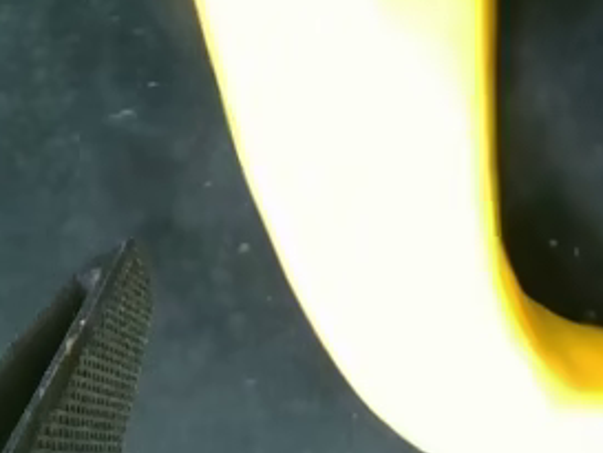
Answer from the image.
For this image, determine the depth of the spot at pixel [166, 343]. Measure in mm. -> It's about 153 millimeters away.
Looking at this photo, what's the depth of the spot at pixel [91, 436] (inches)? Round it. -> Around 4 inches.
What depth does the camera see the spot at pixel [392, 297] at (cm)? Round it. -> Close to 10 centimeters.
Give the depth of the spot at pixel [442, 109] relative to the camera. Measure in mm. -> I'd estimate 84 millimeters.
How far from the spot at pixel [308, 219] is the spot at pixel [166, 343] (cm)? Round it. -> They're about 7 centimeters apart.
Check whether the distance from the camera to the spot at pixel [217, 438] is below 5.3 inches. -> no
